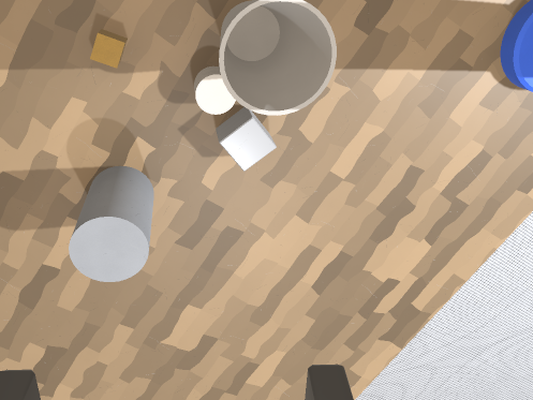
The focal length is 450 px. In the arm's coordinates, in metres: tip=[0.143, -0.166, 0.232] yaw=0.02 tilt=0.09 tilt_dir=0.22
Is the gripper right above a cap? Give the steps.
Cap: at (212, 91)
Spot straight below the gripper: (175, 84)
Offset right in the image ≈ 0.029 m
Offset up in the image ≈ 0.001 m
Image right, in the arm's axes = (cos(yaw), sin(yaw)) = (cos(0.02), sin(0.02)) = (1.000, 0.020)
Image up, in the arm's axes = (-sin(yaw), cos(yaw)) = (-0.020, 1.000)
Move = offset right * image right + offset up * image up = 0.029 * (1.000, 0.020) + 0.001 * (-0.020, 1.000) = (0.029, 0.002) m
New position = tip + move = (0.143, -0.166) + (0.029, 0.002) = (0.172, -0.164) m
Length of the move = sqrt(0.029^2 + 0.002^2) = 0.029 m
Lined up (within 0.02 m)? 0.029 >= 0.02, so no
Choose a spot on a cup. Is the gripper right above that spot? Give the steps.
Cup: at (276, 54)
Spot straight below the gripper: (175, 84)
Offset right in the image ≈ 0.082 m
Offset up in the image ≈ 0.027 m
Image right, in the arm's axes = (cos(yaw), sin(yaw)) = (cos(0.02), sin(0.02)) = (1.000, 0.020)
Image up, in the arm's axes = (-sin(yaw), cos(yaw)) = (-0.020, 1.000)
Move = offset right * image right + offset up * image up = 0.082 * (1.000, 0.020) + 0.027 * (-0.020, 1.000) = (0.081, 0.029) m
New position = tip + move = (0.143, -0.166) + (0.081, 0.029) = (0.224, -0.137) m
Length of the move = sqrt(0.081^2 + 0.029^2) = 0.086 m
Lined up (within 0.02 m)? 0.086 >= 0.02, so no
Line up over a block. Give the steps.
Block: at (245, 138)
Spot straight below the gripper: (175, 84)
Offset right in the image ≈ 0.055 m
Offset up in the image ≈ -0.037 m
Image right, in the arm's axes = (cos(yaw), sin(yaw)) = (cos(0.02), sin(0.02)) = (1.000, 0.020)
Image up, in the arm's axes = (-sin(yaw), cos(yaw)) = (-0.020, 1.000)
Move = offset right * image right + offset up * image up = 0.055 * (1.000, 0.020) + (-0.037) * (-0.020, 1.000) = (0.056, -0.036) m
New position = tip + move = (0.143, -0.166) + (0.056, -0.036) = (0.199, -0.202) m
Length of the move = sqrt(0.056^2 + (-0.036)^2) = 0.067 m
Lined up before moving (within 0.02 m)? 0.067 >= 0.02, so no
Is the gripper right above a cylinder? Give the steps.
Cylinder: at (114, 225)
Spot straight below the gripper: (175, 84)
Offset right in the image ≈ -0.048 m
Offset up in the image ≈ -0.081 m
Image right, in the arm's axes = (cos(yaw), sin(yaw)) = (cos(0.02), sin(0.02)) = (1.000, 0.020)
Image up, in the arm's axes = (-sin(yaw), cos(yaw)) = (-0.020, 1.000)
Move = offset right * image right + offset up * image up = -0.048 * (1.000, 0.020) + (-0.081) * (-0.020, 1.000) = (-0.046, -0.082) m
New position = tip + move = (0.143, -0.166) + (-0.046, -0.082) = (0.097, -0.248) m
Length of the move = sqrt((-0.046)^2 + (-0.082)^2) = 0.094 m
Lined up (within 0.02 m)? 0.094 >= 0.02, so no
